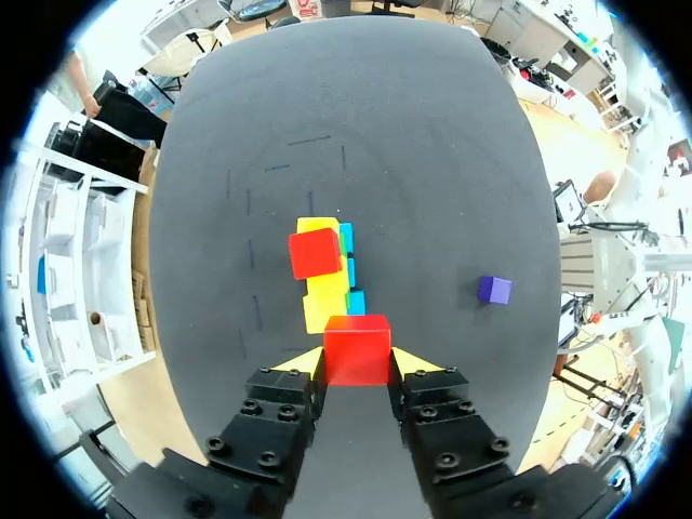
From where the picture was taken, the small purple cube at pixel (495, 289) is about 23 centimetres away.
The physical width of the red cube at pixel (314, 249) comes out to 3 centimetres.
